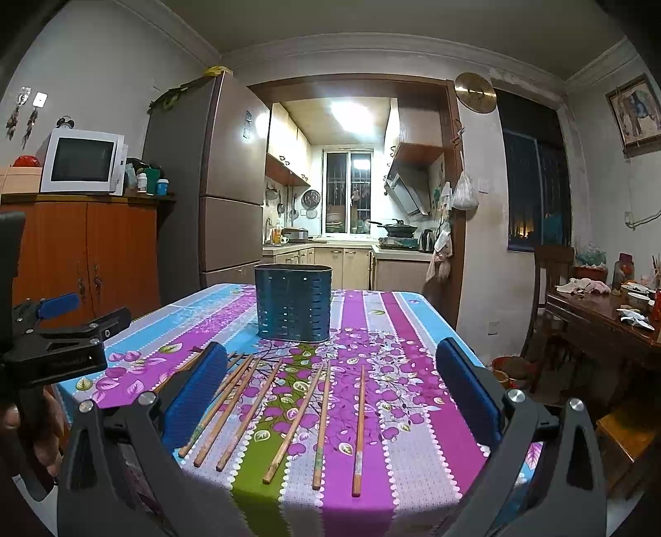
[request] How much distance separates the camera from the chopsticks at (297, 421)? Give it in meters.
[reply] About 0.25m.
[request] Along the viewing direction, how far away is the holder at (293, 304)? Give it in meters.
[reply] About 0.46m.
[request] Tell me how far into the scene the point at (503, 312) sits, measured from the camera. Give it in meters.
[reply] About 1.52m.
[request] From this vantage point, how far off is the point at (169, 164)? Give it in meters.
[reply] About 1.05m.
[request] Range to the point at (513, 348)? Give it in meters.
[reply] About 1.55m.
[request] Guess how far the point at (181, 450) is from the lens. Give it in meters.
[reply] About 0.17m.
